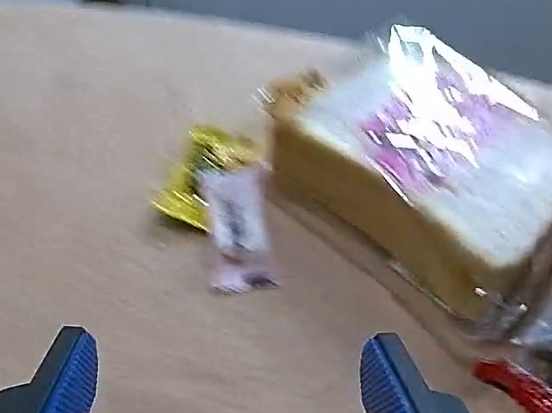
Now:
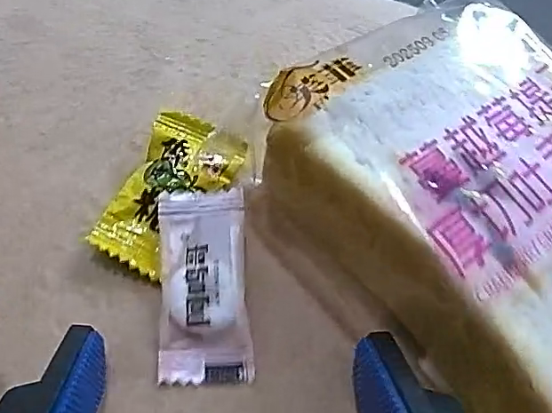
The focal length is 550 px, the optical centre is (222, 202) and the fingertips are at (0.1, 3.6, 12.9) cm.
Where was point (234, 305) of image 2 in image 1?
[261, 238]
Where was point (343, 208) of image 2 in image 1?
[321, 164]
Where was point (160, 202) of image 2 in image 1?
[203, 181]
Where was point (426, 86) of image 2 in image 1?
[368, 83]
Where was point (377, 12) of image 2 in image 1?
[339, 49]
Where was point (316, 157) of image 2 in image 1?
[299, 134]
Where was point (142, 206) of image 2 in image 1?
[190, 186]
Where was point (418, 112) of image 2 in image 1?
[363, 98]
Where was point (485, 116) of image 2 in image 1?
[409, 97]
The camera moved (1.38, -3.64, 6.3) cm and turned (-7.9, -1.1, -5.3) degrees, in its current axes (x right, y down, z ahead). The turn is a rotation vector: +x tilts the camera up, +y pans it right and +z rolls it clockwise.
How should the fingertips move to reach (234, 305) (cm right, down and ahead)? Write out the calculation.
In image 1: (261, 238)
Lens distortion: small
Corrected for the turn = (261, 238) rotated by (7.9, 1.1, 5.3) degrees = (272, 166)
Shift in y = 166 - 305 = -139 px
Pixels from centre = 166 - 202 = -36 px
Depth = (focal length × move down - pixels from centre × move ahead) / shift = (550 × (-3.64) - (-36) × 6.3) / (-139) = (-2002 - (-226.8)) / (-139) = -1775.2 / (-139) = 12.8 cm
Right of the camera = (x - centre x) × depth / focal length = (234 - 222) × 12.8 / 550 = 0.3 cm
Down from the camera = (y - centre y) × depth / focal length = (305 - 202) × 12.8 / 550 = 2.4 cm
Offset = (right, down, depth) - fingertips = (0.3, 2.4, 12.8) - (0.1, 3.6, 12.9) = (0.2, -1.2, -0.1) cm
Would closing now pinch that exact spot? maybe
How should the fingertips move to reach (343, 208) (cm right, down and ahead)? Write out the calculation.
In image 1: (321, 164)
Lens distortion: small
Corrected for the turn = (321, 164) rotated by (7.9, 1.1, 5.3) degrees = (341, 97)
Shift in y = 97 - 208 = -111 px
Pixels from centre = 97 - 202 = -105 px
Depth = (focal length × move down - pixels from centre × move ahead) / shift = (550 × (-3.64) - (-105) × 6.3) / (-111) = (-2002 - (-661.5)) / (-111) = -1340.5 / (-111) = 12.1 cm
Right of the camera = (x - centre x) × depth / focal length = (343 - 222) × 12.1 / 550 = 2.7 cm
Down from the camera = (y - centre y) × depth / focal length = (208 - 202) × 12.1 / 550 = 0.1 cm
Offset = (right, down, depth) - fingertips = (2.7, 0.1, 12.1) - (0.1, 3.6, 12.9) = (2.6, -3.5, -0.8) cm
Would closing now pinch that exact spot? no
